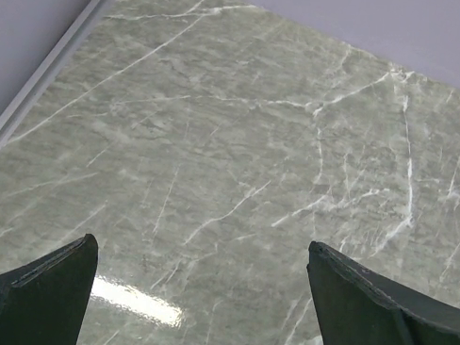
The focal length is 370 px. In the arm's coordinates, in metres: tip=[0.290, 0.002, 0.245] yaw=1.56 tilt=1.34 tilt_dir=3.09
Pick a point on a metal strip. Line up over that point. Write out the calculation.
Metal strip: pixel (21, 99)
Spot straight below the gripper: (163, 326)
Gap right in the image: about -0.193 m
Gap up in the image: about 0.256 m
Image right, in the arm's axes = (cos(yaw), sin(yaw)) = (cos(1.56), sin(1.56)) = (0.011, 1.000)
Image up, in the arm's axes = (-sin(yaw), cos(yaw)) = (-1.000, 0.011)
Move = gap right * image right + gap up * image up = -0.193 * (0.011, 1.000) + 0.256 * (-1.000, 0.011) = (-0.258, -0.190) m
Goal = tip + move = (0.290, 0.002) + (-0.258, -0.190) = (0.032, -0.188) m
Length of the move = sqrt((-0.258)^2 + (-0.190)^2) = 0.320 m
Lined up to begin with (within 0.02 m)? 0.320 >= 0.02, so no
